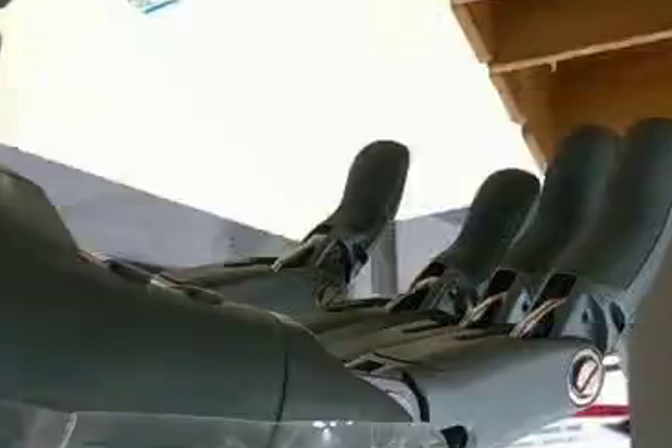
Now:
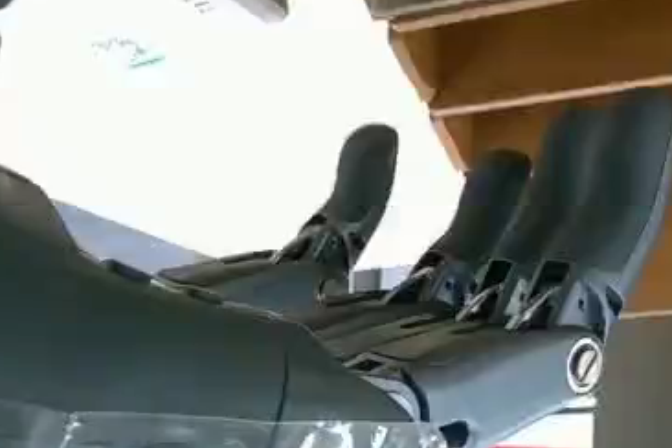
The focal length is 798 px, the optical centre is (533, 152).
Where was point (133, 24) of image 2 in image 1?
out of view
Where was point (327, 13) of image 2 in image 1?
out of view
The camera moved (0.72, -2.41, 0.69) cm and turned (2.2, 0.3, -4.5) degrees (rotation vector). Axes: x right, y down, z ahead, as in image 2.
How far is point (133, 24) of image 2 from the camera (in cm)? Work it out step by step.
Match in image 1: out of view, so can't triangulate
Depth ≈ 30.4 cm
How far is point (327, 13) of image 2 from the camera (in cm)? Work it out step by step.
Match in image 1: out of view, so can't triangulate
Depth ≈ 34.6 cm
